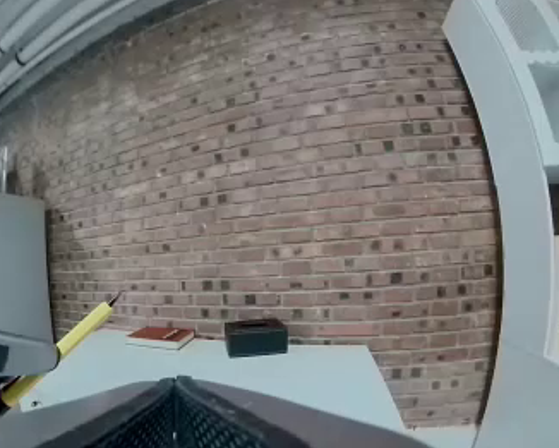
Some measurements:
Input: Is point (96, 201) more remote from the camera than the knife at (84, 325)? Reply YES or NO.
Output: YES
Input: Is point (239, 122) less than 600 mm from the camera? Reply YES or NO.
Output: NO
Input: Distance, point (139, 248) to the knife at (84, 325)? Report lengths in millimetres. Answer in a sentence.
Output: Measured in 3D, the distance from point (139, 248) to the knife at (84, 325) is 983 mm.
